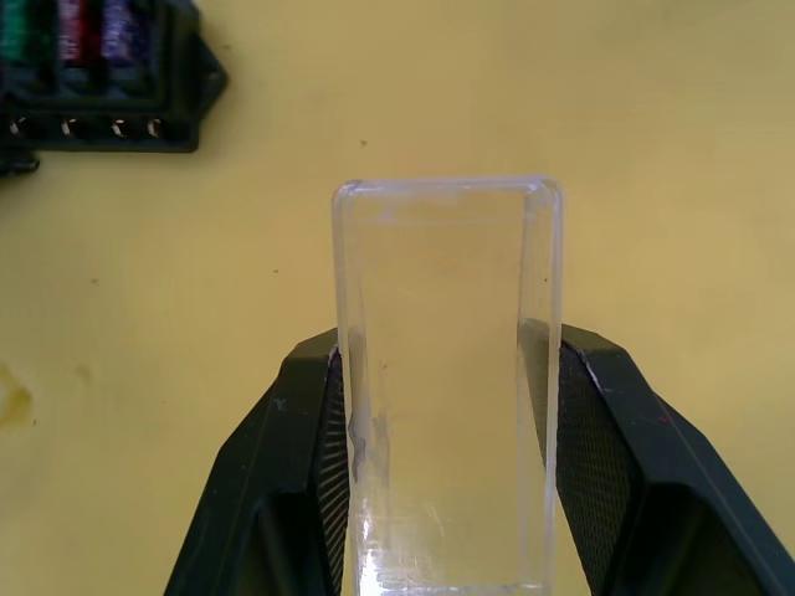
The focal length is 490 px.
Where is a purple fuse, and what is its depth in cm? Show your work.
Pixel: (126, 40)
Endpoints: (103, 32), (147, 32)
Apparent span = 147 - 103 = 44 px
Real span ≈ 1.2 cm
Distance = focal length · real span / apparent span = 490 · 1.2 / 44 = 13.4 cm
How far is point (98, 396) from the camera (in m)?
0.164
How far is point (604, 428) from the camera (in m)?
0.066
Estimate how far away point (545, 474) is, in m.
0.089
